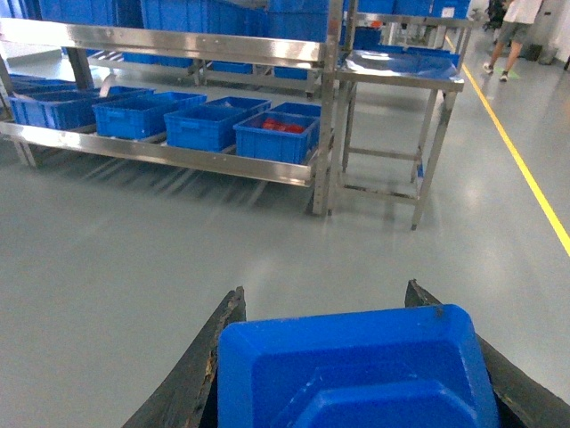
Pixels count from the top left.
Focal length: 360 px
1. Say which is nearer to the lens: the spot at pixel (187, 21) or the spot at pixel (16, 94).
the spot at pixel (187, 21)
2. Say the depth of the spot at pixel (291, 130). [meters] No need to be exact.
about 2.0 meters
3. Find the depth of the spot at pixel (174, 48). [meters] No need to be exact.
about 1.6 meters
4. Let me know whether the bottom shelf at pixel (179, 154) is farther from the camera than 1 meter.
yes
5. Compute the depth of the small steel table at pixel (401, 72) in camera coordinates. [meters] No need to be exact.
about 1.6 meters
6. closer to camera: the spot at pixel (500, 368) or the spot at pixel (232, 23)?
the spot at pixel (500, 368)
